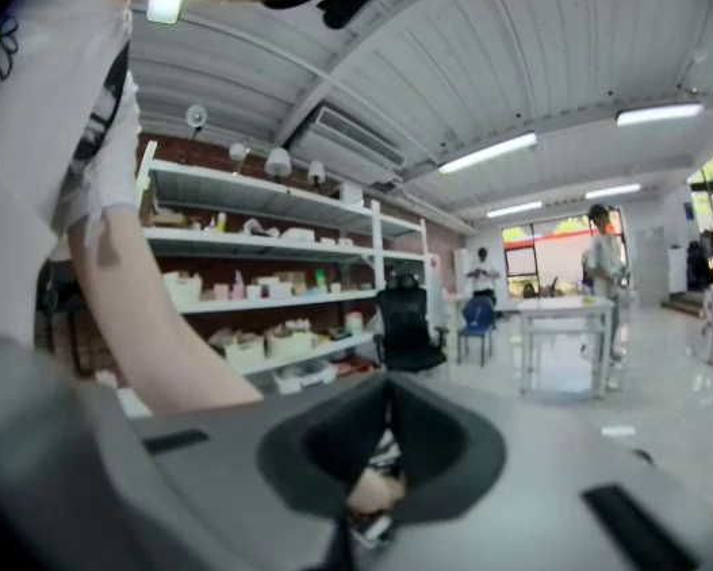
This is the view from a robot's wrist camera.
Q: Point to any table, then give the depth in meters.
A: (558, 307), 1.18m
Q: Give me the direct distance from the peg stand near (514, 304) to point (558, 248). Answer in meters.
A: No peg stand in this image.
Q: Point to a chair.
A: (407, 326)
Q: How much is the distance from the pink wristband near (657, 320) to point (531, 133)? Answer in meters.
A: No pink wristband in this image.
